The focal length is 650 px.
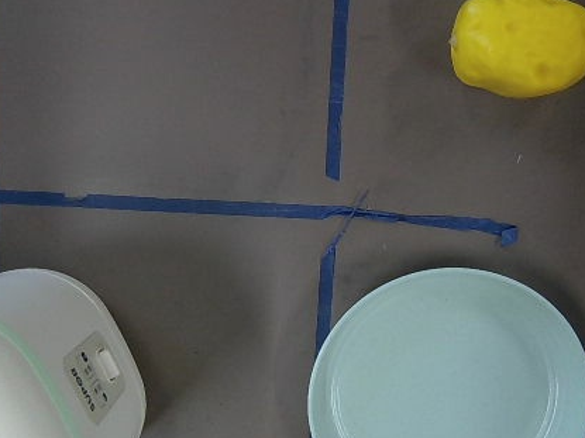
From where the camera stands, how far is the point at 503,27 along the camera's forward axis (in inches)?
15.38

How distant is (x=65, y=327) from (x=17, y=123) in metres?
0.167

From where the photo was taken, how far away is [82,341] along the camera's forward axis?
1.279ft

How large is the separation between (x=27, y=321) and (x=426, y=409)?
280 millimetres

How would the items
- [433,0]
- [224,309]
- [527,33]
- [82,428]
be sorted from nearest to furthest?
[82,428] → [527,33] → [433,0] → [224,309]

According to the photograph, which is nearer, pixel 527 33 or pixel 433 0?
pixel 527 33

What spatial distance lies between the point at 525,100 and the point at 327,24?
14.3 centimetres

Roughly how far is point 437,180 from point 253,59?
15.2 cm

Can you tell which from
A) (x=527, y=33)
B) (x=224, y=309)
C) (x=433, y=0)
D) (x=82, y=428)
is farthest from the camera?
(x=224, y=309)

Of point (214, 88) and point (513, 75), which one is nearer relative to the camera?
point (513, 75)

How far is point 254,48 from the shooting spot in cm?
45.2

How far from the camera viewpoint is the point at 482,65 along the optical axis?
1.317 feet

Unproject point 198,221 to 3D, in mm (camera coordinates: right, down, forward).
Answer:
(-67, 2, 468)

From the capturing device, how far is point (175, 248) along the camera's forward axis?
0.471m

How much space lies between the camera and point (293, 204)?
0.463 m

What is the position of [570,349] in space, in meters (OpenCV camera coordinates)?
(0.194, 0.091, 0.446)

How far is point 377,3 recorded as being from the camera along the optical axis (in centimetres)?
44.4

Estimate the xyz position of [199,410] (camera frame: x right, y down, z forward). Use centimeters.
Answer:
(-7.0, 14.5, 48.5)

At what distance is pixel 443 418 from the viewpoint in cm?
46.8

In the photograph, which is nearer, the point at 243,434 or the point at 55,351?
the point at 55,351

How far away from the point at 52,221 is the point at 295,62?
20.7cm

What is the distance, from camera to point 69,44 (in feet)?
1.503

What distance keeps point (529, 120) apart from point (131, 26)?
27.8cm
